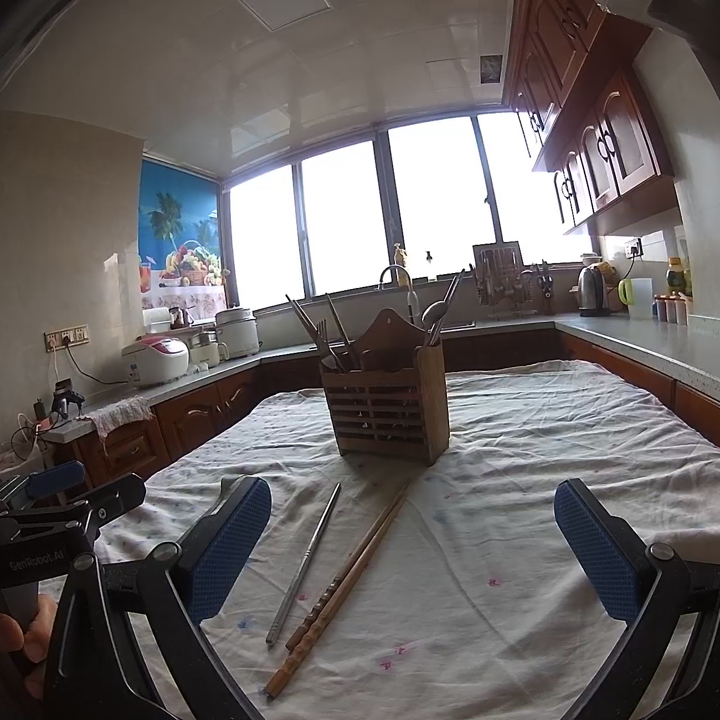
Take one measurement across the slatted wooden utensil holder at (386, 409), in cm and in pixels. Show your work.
True span ≈ 18.6 cm
Opposite edges: (378, 315), (390, 455)
Span in the image = √((390 − 378)² + (455 − 315)²) = 141 px
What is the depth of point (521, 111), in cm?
150.3
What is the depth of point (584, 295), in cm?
137.2
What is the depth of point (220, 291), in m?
2.255
